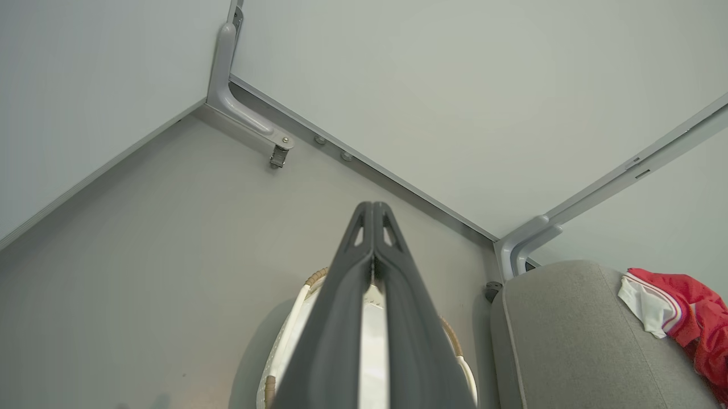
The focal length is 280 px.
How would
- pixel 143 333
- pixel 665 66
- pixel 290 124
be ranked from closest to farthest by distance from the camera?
pixel 143 333, pixel 665 66, pixel 290 124

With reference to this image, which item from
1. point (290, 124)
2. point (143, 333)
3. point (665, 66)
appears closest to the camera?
point (143, 333)

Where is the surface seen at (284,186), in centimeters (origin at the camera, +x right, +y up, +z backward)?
(-21.0, 7.5, -71.5)

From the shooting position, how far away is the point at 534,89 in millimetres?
627

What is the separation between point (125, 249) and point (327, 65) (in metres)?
0.578

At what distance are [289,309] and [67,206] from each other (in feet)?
1.386

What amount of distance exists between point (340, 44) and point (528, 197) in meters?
0.675

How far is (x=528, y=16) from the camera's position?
1.769ft

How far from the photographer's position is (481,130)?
71.4cm

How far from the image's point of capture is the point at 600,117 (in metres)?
0.640

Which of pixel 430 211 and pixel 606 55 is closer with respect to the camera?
pixel 606 55

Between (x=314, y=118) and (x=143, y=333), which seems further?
(x=314, y=118)

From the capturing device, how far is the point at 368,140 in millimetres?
791

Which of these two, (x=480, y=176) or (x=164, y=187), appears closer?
(x=164, y=187)

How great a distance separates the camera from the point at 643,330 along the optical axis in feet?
1.541

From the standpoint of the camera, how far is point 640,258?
894 millimetres

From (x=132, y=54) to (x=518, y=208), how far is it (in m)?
0.960

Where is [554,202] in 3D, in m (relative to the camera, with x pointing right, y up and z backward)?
(0.567, 0.037, -0.815)

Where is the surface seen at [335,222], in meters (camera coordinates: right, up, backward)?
(-0.080, -0.020, -0.732)

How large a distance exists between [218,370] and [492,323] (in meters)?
0.643

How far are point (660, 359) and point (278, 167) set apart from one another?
0.866 meters

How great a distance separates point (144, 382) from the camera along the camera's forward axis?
1.205ft

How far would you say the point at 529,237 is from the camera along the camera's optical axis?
2.980ft
